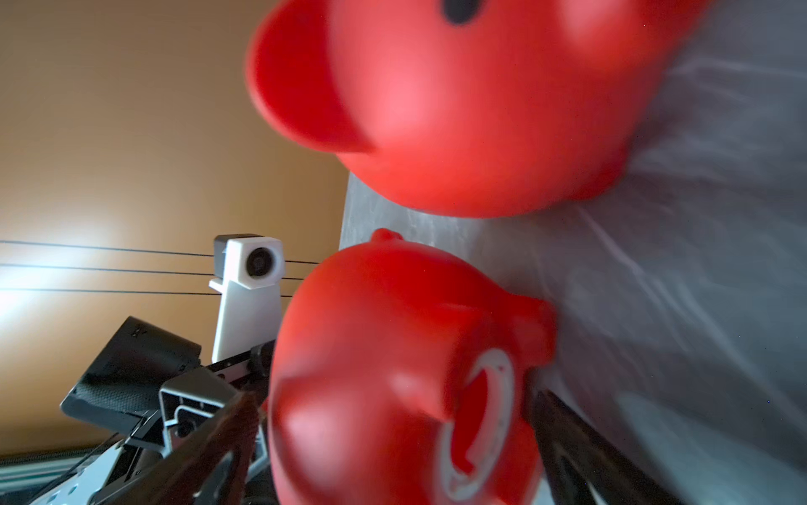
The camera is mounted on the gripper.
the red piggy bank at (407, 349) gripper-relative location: right by 0.3 centimeters, up by 3.4 centimeters, back by 0.9 centimeters
